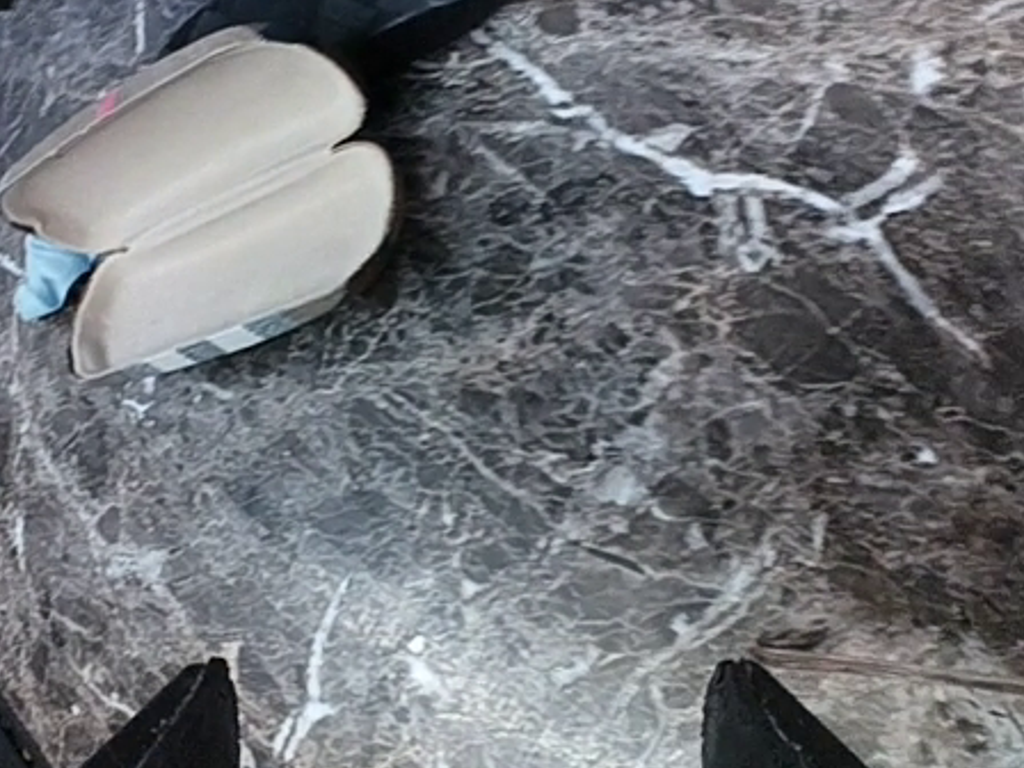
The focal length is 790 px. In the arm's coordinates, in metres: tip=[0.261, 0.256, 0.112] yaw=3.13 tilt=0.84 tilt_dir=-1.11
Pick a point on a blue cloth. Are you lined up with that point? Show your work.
Blue cloth: pixel (56, 268)
Where the gripper would land, going straight down: (661, 618)
Gap right in the image ≈ -0.259 m
Gap up in the image ≈ 0.133 m
Image right, in the arm's axes = (cos(yaw), sin(yaw)) = (cos(3.13), sin(3.13)) = (-1.000, 0.012)
Image up, in the arm's axes = (-sin(yaw), cos(yaw)) = (-0.012, -1.000)
Move = gap right × image right + gap up × image up = -0.259 × (-1.000, 0.012) + 0.133 × (-0.012, -1.000) = (0.257, -0.136) m
Goal = tip + move = (0.261, 0.256) + (0.257, -0.136) = (0.518, 0.120) m
Distance to move = √(0.257² + (-0.136)²) = 0.291 m
Lined up (within 0.02 m)? 0.291 ≥ 0.02, so no
